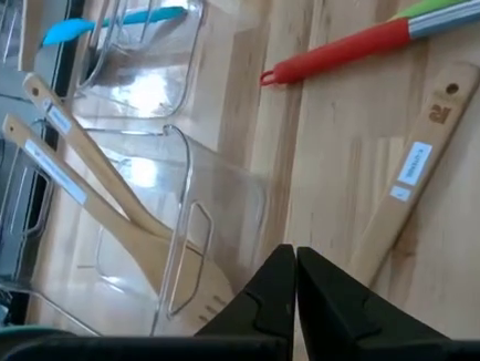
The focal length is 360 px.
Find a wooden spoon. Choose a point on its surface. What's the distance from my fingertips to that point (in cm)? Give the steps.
Where the fingertips would meet: pixel (291, 265), depth ≈ 11.0 cm
Wooden spoon: pixel (456, 84), depth ≈ 24.0 cm
Forward = object depth - fingertip depth = 24.0 - 11.0 = 13.0 cm
Right of the fingertips ≈ 12.4 cm
Down from the fingertips ≈ -9.9 cm
Distance = √(forward² + right² + down²) = √(13.0² + 12.4² + (-9.9)²) = 20.5 cm
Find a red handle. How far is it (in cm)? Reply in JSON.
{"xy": [384, 38], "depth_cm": 26.2}
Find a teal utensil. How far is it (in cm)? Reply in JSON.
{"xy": [74, 27], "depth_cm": 47.6}
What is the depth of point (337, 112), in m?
0.293
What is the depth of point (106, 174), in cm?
33.0
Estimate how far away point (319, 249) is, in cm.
28.3
